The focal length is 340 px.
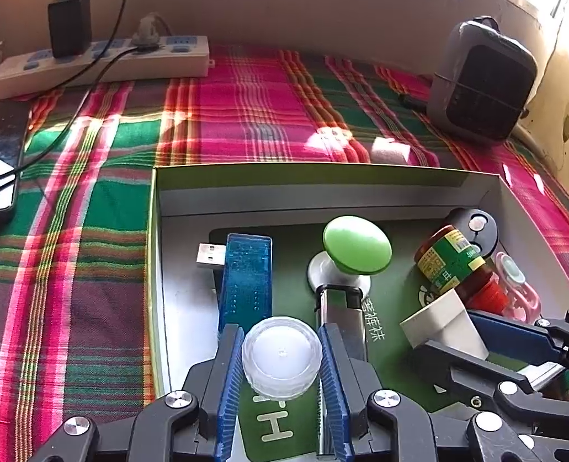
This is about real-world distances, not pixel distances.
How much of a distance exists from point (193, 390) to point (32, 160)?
20.1 centimetres

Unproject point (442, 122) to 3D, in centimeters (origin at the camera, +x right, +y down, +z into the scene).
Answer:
(17.4, -12.1, 33.3)

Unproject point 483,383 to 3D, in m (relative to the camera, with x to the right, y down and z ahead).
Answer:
(0.077, 0.058, 0.105)

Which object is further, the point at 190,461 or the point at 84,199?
the point at 84,199

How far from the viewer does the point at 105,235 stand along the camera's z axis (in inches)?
6.41

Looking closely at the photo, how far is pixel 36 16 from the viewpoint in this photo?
0.30m

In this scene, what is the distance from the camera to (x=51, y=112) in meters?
0.24

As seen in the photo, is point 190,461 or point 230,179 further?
point 230,179

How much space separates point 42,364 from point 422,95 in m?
0.48

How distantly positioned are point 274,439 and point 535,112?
66.2cm

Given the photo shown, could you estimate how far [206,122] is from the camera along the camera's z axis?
255 millimetres

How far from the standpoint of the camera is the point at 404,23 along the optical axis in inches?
16.30

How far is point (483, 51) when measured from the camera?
0.27 meters

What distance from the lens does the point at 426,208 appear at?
0.741 feet

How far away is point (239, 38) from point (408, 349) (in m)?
0.43

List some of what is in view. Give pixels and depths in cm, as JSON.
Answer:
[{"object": "blue USB stick", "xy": [245, 279], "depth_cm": 14.5}, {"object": "silver lighter", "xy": [343, 312], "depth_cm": 14.7}, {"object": "black charger", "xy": [69, 22], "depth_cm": 24.5}, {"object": "plaid cloth", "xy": [69, 257], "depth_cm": 14.9}, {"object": "power strip", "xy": [96, 64], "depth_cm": 26.9}, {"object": "small grey heater", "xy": [480, 81], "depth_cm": 28.9}]

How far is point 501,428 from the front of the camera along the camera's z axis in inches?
2.34

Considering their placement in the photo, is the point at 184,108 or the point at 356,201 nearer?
the point at 356,201
